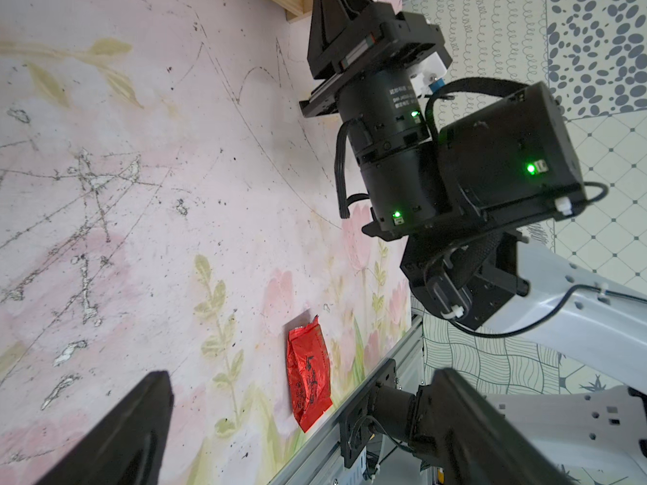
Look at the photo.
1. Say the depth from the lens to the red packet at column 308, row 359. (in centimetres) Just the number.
35.7
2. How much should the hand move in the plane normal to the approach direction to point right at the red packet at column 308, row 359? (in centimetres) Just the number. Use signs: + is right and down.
(+0.9, +21.5)
